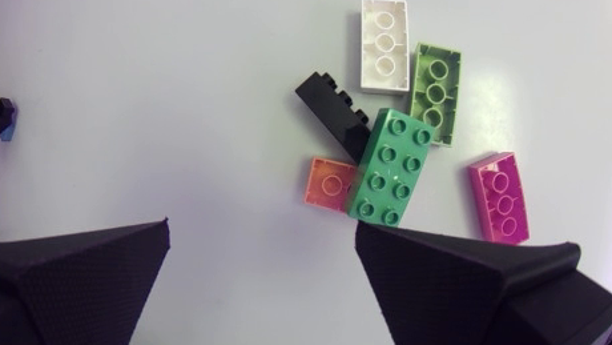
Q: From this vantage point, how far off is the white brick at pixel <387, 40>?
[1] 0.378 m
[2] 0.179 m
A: 2
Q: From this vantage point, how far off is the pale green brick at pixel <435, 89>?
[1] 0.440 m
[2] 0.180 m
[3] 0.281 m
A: 2
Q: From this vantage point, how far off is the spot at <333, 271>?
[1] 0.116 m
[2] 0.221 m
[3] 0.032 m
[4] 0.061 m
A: 2
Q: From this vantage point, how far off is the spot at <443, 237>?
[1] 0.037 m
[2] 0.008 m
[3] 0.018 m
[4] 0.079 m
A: 4
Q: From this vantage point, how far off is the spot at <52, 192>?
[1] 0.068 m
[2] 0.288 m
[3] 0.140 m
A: 2
